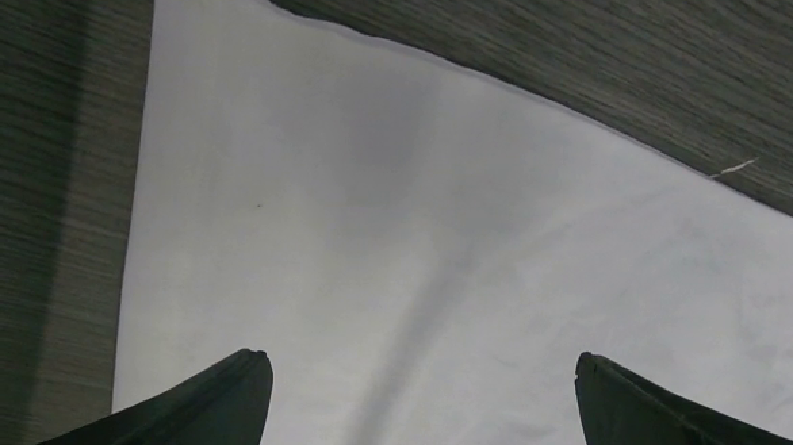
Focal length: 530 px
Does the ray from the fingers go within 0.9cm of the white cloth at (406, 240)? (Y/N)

N.

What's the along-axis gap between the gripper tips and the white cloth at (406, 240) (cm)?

6.7cm.

